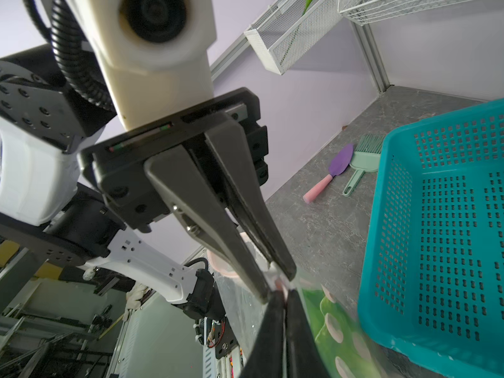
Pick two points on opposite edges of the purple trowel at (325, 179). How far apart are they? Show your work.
Physical size ≈ 21.1 cm
Edges: (306, 203), (353, 147)
Apparent size = √((353 - 306)² + (203 - 147)²) = 73 px
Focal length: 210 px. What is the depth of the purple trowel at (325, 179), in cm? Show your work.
Depth = focal length · physical size / apparent size = 210 · 21.1 / 73 = 60.7 cm
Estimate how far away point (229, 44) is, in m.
0.573
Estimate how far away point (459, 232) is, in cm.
34.7
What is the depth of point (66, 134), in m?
0.174
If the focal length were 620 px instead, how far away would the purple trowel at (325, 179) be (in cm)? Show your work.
Depth = focal length · physical size / apparent size = 620 · 21.1 / 73 = 179.2 cm
